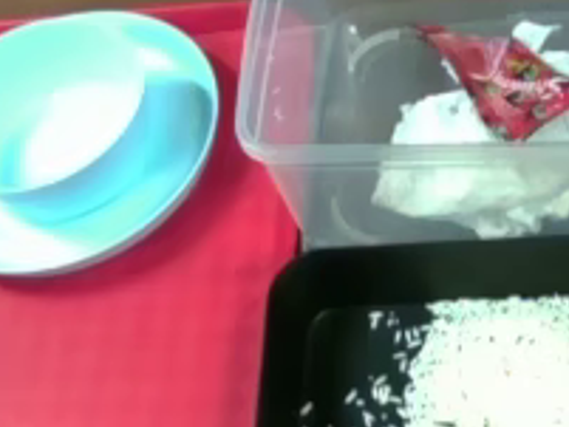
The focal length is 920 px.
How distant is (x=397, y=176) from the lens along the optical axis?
1.308 feet

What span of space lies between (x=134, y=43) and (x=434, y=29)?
0.590 ft

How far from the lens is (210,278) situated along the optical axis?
1.582 feet

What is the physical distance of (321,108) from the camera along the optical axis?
511 millimetres

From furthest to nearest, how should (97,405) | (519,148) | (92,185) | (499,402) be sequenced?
(92,185), (97,405), (499,402), (519,148)

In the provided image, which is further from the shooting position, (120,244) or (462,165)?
(120,244)

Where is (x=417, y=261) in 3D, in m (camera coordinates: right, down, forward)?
(0.063, 0.023, 0.428)

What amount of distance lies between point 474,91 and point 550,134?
0.178ft

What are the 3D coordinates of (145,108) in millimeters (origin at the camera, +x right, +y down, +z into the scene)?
(-72, -56, 509)

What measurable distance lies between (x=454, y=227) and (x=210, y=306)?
0.129m

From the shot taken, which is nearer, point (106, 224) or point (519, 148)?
point (519, 148)

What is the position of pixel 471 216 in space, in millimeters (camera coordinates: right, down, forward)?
(89, 1, 429)

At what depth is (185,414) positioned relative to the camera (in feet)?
1.457

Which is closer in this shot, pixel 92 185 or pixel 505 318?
pixel 505 318

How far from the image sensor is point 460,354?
423 millimetres

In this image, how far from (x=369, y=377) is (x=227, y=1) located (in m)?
0.262

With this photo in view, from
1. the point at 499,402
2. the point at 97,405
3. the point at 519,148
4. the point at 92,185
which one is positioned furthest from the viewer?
the point at 92,185

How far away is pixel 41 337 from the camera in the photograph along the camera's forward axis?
488 mm

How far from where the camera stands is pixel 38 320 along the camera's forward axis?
0.494m

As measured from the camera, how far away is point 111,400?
0.458 m

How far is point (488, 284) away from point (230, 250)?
0.455ft

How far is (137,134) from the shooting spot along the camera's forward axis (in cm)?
50.1

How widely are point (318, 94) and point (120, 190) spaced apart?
4.65 inches
